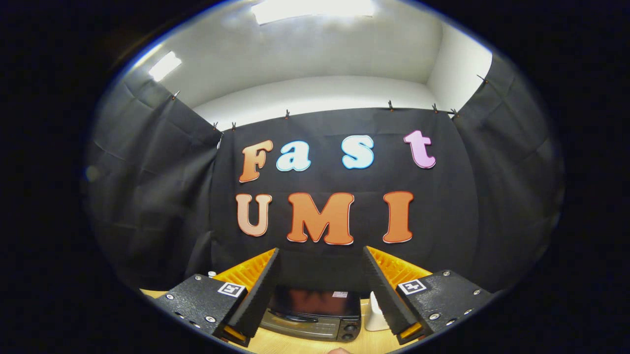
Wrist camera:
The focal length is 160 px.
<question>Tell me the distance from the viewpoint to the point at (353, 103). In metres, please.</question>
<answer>Somewhere near 1.768 metres.</answer>
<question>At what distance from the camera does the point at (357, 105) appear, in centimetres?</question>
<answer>It's 175.0 centimetres away.</answer>
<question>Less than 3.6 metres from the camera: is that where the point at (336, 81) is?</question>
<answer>Yes.</answer>
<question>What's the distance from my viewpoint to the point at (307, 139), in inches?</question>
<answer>That's 37.5 inches.</answer>
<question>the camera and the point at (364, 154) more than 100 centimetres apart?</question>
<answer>No.</answer>
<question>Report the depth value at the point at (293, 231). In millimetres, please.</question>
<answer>780 millimetres from the camera.</answer>
